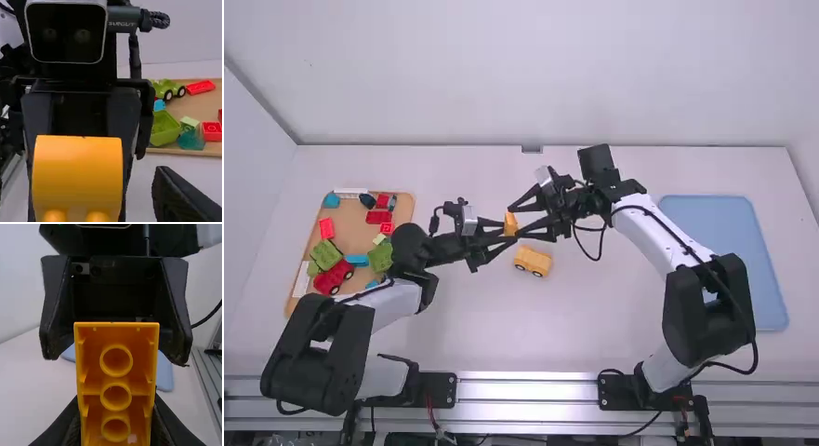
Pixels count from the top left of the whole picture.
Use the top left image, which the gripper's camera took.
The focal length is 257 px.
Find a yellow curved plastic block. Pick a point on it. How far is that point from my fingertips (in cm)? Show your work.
Where the fingertips would meet: pixel (79, 182), depth ≈ 9.5 cm
Yellow curved plastic block: pixel (77, 173), depth ≈ 8.6 cm
Forward = object depth - fingertip depth = 8.6 - 9.5 = -0.9 cm
Right of the fingertips ≈ 0.0 cm
Down from the fingertips ≈ -0.6 cm
Distance = √(forward² + right² + down²) = √((-0.9)² + 0.0² + (-0.6)²) = 1.1 cm
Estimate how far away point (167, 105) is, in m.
0.596
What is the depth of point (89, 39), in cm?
13.9
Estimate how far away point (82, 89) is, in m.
0.165
